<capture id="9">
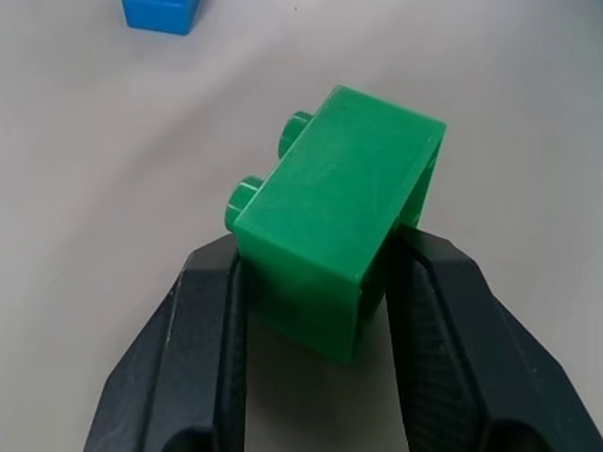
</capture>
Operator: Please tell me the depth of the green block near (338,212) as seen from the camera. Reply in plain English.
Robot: The range from the camera to the green block near (338,212) is 8.2 cm.
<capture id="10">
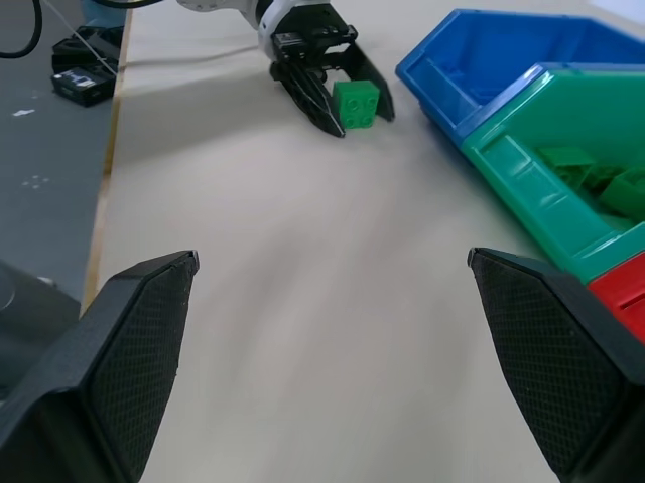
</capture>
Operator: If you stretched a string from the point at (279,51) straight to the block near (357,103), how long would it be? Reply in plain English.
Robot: From the point at (279,51) to the block near (357,103) it is 7.5 cm.
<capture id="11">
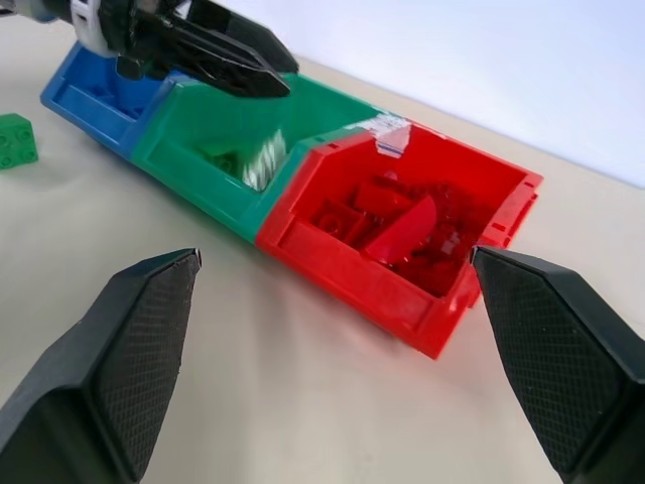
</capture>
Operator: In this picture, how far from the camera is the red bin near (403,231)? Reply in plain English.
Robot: The camera's distance to the red bin near (403,231) comes out to 24.6 cm.
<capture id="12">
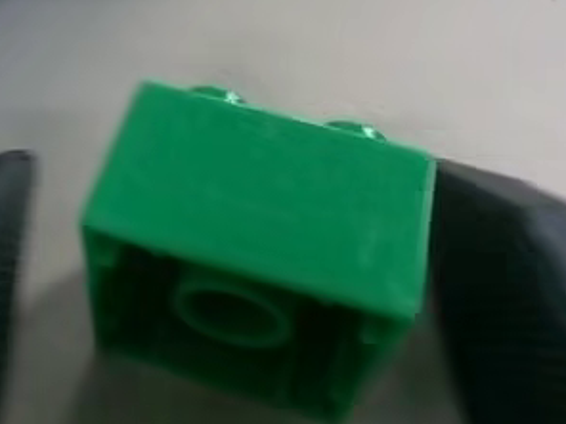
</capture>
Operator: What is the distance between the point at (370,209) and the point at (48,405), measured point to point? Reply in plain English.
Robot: The point at (370,209) and the point at (48,405) are 4.4 cm apart.
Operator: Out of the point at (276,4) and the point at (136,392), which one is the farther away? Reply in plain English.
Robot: In this photo, of the point at (276,4) and the point at (136,392), the more distant one is the point at (276,4).
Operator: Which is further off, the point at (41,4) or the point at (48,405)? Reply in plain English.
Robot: Ranking the point at (41,4) and the point at (48,405) by depth, the farther comes out as the point at (41,4).
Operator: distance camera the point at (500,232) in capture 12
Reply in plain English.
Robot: The point at (500,232) in capture 12 sits 8.8 cm from the camera.
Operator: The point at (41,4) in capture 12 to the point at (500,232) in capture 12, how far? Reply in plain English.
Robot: distance from the point at (41,4) in capture 12 to the point at (500,232) in capture 12 is roughly 8.1 cm
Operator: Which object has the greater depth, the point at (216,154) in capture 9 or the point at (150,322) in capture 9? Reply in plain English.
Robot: For the point at (216,154) in capture 9 versus the point at (150,322) in capture 9, the deeper object is the point at (216,154) in capture 9.
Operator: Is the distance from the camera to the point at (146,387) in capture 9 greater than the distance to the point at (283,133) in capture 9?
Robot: Nope.
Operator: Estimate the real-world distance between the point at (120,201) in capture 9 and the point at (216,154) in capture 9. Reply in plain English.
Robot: The vector from the point at (120,201) in capture 9 to the point at (216,154) in capture 9 has a length of 2.3 cm.
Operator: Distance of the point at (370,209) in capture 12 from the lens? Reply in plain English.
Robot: The point at (370,209) in capture 12 is at a depth of 7.8 cm.
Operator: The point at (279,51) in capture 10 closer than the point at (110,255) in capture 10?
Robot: Nope.
